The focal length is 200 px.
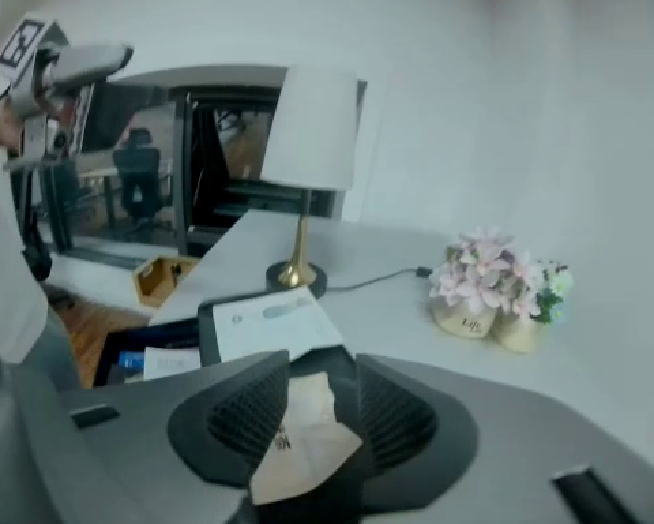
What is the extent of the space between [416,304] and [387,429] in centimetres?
38.2

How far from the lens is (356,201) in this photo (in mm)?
883

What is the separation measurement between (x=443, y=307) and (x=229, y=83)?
4.266 feet

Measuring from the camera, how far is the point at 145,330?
20.3 cm

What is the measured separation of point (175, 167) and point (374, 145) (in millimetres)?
1093

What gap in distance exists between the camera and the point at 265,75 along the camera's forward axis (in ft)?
2.29

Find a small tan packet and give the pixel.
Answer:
(300, 445)

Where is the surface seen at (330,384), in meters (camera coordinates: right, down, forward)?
(0.003, 0.112, 0.173)

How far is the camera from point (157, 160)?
1.37 metres

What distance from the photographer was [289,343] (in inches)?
7.71

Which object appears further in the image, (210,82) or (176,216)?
(176,216)

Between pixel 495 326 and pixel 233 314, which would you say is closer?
pixel 233 314

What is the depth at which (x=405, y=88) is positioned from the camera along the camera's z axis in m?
0.66

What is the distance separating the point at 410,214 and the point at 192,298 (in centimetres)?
93.1

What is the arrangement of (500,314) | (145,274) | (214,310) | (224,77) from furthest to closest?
(145,274) > (224,77) > (500,314) > (214,310)

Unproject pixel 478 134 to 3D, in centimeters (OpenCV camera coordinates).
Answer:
(71.8, -59.1, 74.1)

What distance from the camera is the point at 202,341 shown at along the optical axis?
18.3 centimetres

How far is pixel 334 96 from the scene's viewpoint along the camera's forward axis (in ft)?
0.75
